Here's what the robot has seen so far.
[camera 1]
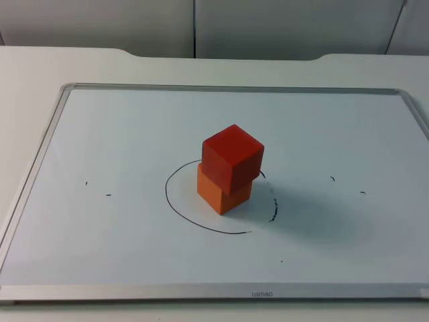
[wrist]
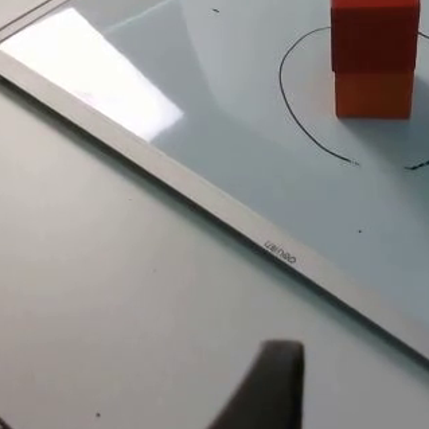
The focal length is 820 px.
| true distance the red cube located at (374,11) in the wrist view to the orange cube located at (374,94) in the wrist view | 7.1 centimeters. |
